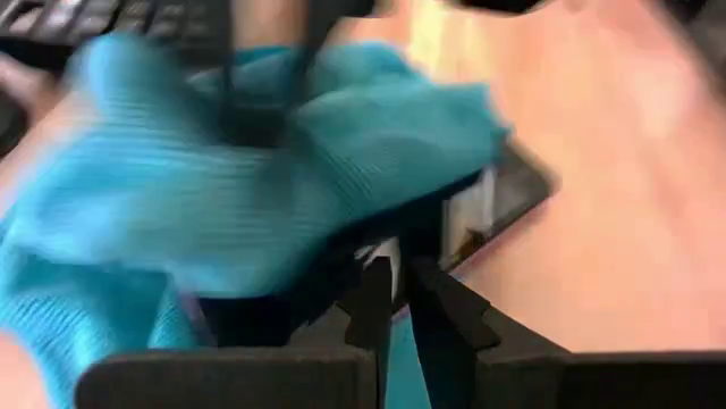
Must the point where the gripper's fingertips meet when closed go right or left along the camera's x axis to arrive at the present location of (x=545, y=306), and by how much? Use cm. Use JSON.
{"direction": "right", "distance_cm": 6.2}

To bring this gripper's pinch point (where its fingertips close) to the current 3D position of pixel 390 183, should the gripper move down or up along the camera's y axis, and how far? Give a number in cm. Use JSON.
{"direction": "up", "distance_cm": 2.7}

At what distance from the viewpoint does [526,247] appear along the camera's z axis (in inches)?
6.47

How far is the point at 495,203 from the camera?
0.17m

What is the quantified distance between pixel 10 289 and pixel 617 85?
352 millimetres

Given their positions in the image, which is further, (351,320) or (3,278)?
(3,278)

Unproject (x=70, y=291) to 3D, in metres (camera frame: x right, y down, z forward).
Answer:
(-0.107, 0.030, 0.131)

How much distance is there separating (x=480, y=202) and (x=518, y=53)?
6.70 inches

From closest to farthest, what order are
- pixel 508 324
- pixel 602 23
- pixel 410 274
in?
1. pixel 508 324
2. pixel 410 274
3. pixel 602 23

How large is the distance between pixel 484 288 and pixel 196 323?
110 mm

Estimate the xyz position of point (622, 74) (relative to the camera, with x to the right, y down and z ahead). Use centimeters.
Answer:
(19.1, -9.9, 27.0)

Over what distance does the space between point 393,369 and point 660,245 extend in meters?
0.14

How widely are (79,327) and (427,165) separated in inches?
5.25

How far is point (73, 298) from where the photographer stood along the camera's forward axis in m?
0.13

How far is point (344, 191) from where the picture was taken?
0.12 m

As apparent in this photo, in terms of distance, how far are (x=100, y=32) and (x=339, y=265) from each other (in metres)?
0.20

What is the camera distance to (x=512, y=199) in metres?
0.17

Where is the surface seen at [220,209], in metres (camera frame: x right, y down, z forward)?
(-0.042, 0.000, 0.105)

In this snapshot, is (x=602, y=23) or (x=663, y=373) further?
(x=602, y=23)

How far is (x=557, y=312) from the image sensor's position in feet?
0.48

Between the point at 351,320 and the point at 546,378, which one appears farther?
the point at 351,320

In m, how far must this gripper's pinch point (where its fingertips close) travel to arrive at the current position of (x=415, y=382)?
0.04

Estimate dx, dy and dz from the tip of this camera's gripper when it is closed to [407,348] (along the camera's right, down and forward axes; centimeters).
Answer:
(0.5, 3.1, 2.2)

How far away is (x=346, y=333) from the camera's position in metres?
0.06

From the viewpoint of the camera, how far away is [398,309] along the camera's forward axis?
0.451 feet

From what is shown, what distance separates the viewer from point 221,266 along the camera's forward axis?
10.8cm

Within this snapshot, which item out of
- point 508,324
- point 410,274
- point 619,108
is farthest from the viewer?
point 619,108
